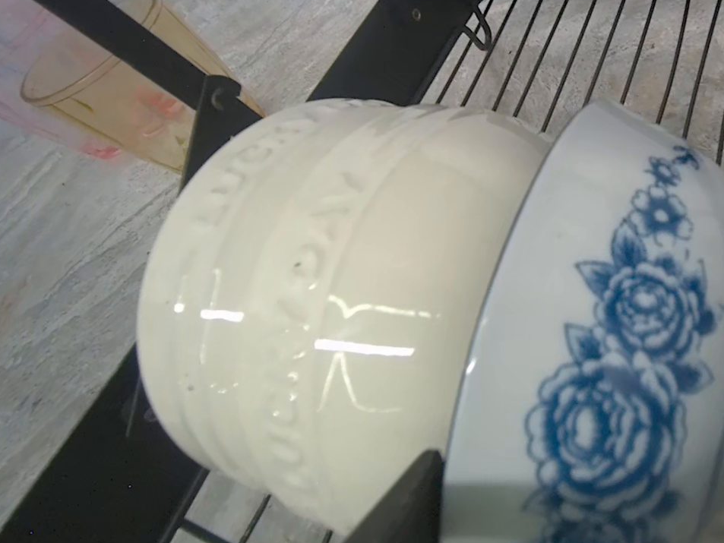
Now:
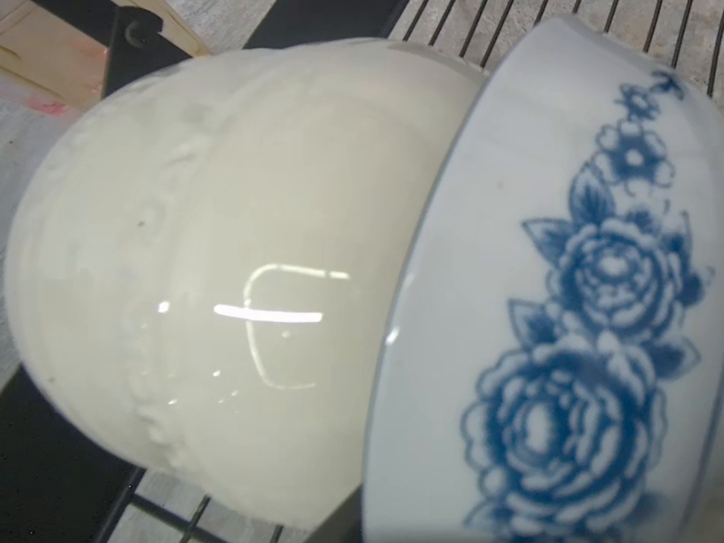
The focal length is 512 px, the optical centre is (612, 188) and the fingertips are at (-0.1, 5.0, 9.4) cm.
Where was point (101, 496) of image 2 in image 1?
[158, 517]
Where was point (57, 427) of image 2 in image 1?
[126, 450]
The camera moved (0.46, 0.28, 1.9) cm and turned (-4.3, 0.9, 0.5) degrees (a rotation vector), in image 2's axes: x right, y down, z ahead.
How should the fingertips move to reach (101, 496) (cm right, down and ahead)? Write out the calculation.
Match in image 1: (158, 517)
Lens distortion: small
Without the rotation = (158, 517) rotated by (4.3, -0.9, -0.5) degrees = (167, 473)
Shift in x = 167 - 101 = 66 px
Pixels from centre = 167 - 612 = -445 px
Depth = (focal length * move right - pixels from centre * move ahead) / shift = (512 * 0.46 - (-445) * 1.9) / 66 = (235.52 - (-845.5)) / 66 = 1081.02 / 66 = 16.4 cm
Right of the camera ~ -16.4 cm
Down from the camera ~ 9.3 cm
Offset = (right, down, depth) - fingertips = (-16.4, 9.3, 16.4) - (-0.1, 5.0, 9.4) = (-16.3, 4.3, 7.0) cm
Would the fingertips close on that exact spot? no
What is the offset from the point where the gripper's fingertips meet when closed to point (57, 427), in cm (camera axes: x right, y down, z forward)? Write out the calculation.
Match in image 1: (126, 450)
Lens distortion: small
Without the rotation = (126, 450) rotated by (4.3, -0.9, -0.5) degrees = (130, 411)
Shift in x = 130 - 57 = 73 px
Pixels from centre = 130 - 612 = -482 px
Depth = (focal length * move right - pixels from centre * move ahead) / shift = (512 * 0.46 - (-482) * 1.9) / 73 = (235.52 - (-915.8)) / 73 = 1151.32 / 73 = 15.8 cm
Right of the camera ~ -17.2 cm
Down from the camera ~ 7.0 cm
Offset = (right, down, depth) - fingertips = (-17.2, 7.0, 15.8) - (-0.1, 5.0, 9.4) = (-17.1, 2.0, 6.4) cm
Would the fingertips close on that exact spot? no
